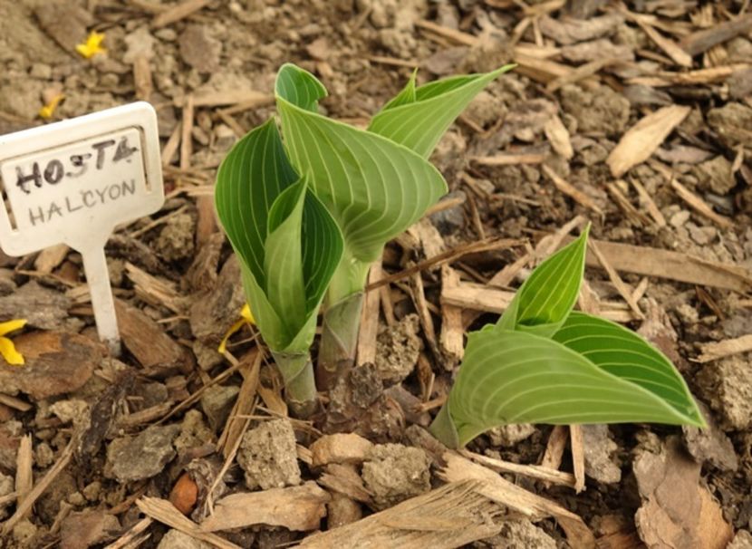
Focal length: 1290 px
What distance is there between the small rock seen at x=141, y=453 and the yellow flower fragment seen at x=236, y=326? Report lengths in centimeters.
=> 6.4
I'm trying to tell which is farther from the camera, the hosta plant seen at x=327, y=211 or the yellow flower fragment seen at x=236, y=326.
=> yellow flower fragment
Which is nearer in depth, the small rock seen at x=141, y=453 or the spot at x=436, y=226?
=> small rock seen at x=141, y=453
